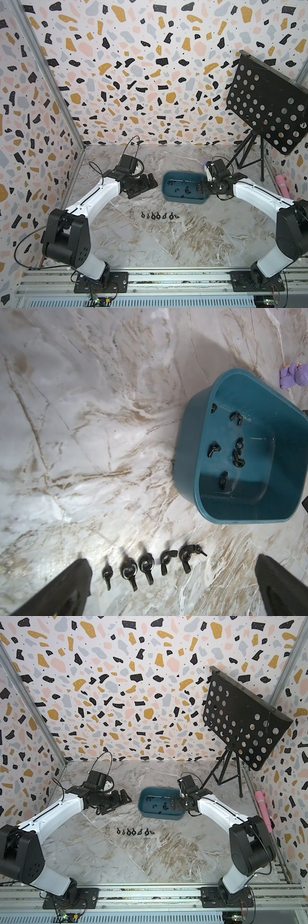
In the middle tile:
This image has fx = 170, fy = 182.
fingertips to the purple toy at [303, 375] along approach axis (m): 0.27
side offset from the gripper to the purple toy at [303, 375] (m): right by 0.22
